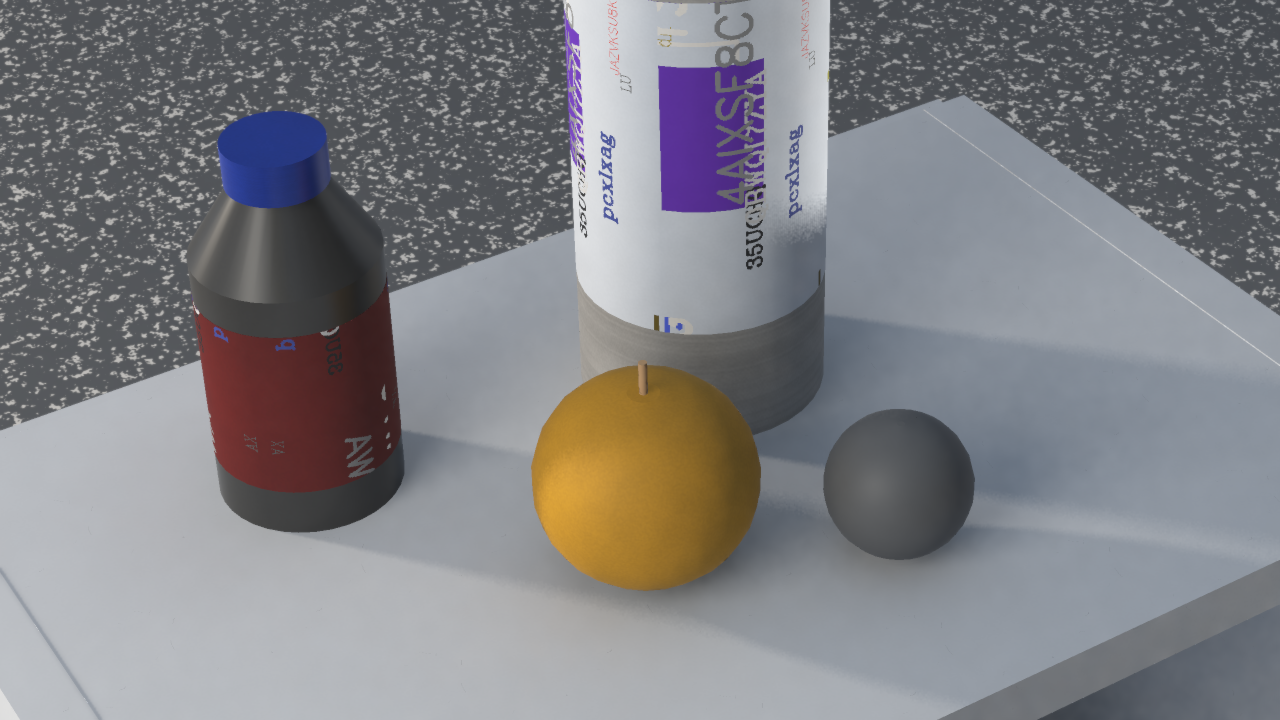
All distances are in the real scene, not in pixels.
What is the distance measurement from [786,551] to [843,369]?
0.09 m

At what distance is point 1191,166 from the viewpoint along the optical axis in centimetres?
211.8

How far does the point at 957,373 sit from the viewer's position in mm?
868

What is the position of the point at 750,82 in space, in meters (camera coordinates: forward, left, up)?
(0.773, -0.031, 0.077)

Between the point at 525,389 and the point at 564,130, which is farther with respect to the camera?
the point at 564,130

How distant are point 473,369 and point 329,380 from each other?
0.324 ft

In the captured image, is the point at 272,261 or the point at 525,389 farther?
the point at 525,389

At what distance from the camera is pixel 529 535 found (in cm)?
80.9

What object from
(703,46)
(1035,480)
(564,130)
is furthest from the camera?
(564,130)

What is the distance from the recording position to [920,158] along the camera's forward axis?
3.186 ft

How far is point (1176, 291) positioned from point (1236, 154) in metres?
1.27

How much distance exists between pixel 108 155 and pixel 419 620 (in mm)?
1452

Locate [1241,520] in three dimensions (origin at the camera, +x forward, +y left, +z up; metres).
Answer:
(0.807, -0.174, -0.046)

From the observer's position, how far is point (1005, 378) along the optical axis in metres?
0.87

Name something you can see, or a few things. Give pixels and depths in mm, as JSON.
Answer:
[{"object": "bottle", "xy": [295, 334], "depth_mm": 772}]

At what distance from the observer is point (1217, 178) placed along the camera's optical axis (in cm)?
210.3

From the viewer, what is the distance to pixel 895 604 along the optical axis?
0.78m

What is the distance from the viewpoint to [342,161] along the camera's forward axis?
2.15 m
